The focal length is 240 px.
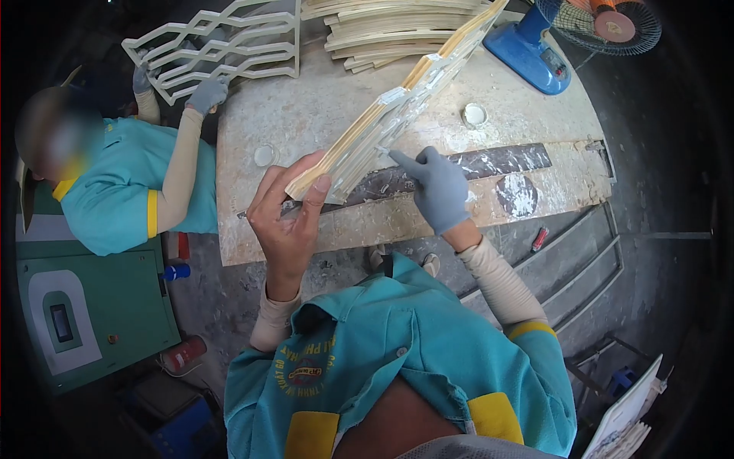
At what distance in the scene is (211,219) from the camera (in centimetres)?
63.2

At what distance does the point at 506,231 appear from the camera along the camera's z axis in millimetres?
1307

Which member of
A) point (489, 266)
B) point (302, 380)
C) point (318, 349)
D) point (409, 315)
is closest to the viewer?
point (302, 380)

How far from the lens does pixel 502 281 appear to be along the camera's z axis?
12.52 inches

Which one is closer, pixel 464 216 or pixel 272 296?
pixel 272 296

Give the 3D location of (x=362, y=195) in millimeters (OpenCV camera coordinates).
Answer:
(-23, -87, 534)

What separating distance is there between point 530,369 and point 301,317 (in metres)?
0.27

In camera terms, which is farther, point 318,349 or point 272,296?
point 272,296

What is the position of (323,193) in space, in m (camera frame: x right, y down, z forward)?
(-0.047, -0.039, 0.219)

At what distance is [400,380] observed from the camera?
18.2 cm

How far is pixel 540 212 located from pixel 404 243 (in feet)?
3.07

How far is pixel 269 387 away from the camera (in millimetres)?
183

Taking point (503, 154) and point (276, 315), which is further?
point (503, 154)

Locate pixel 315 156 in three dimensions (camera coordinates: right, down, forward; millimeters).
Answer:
(-55, -75, 216)

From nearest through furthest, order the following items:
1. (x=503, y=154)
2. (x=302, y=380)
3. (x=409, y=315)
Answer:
1. (x=302, y=380)
2. (x=409, y=315)
3. (x=503, y=154)

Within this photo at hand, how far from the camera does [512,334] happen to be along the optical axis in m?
0.30

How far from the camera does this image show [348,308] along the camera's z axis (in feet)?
0.84

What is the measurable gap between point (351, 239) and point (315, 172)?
1.031 feet

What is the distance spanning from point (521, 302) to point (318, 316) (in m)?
0.31

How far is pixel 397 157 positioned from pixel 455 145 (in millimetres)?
232

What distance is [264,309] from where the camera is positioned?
0.27m

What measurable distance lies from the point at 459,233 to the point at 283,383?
0.980 ft

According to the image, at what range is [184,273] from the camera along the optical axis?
1482 mm
